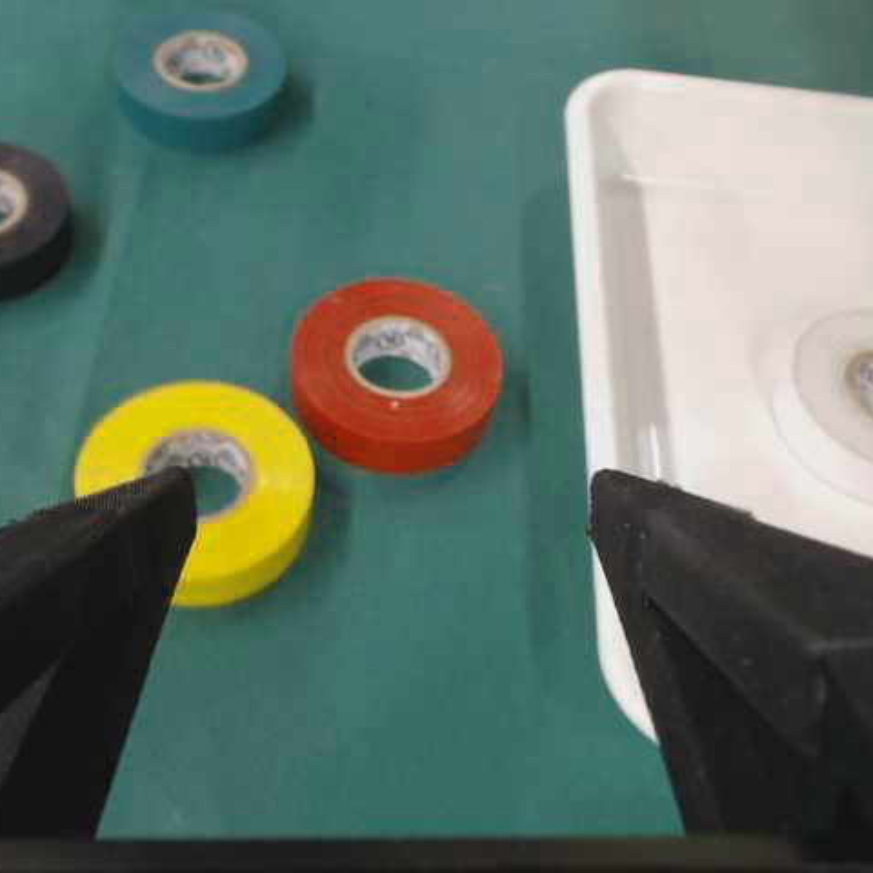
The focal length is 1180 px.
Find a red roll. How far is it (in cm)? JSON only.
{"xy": [381, 428], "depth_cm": 38.0}
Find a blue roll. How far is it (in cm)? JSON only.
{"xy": [199, 73], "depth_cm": 49.4}
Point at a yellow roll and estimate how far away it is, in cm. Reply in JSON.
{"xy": [219, 426], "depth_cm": 37.3}
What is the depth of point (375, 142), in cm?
48.3
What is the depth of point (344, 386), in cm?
38.8
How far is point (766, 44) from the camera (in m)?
0.557
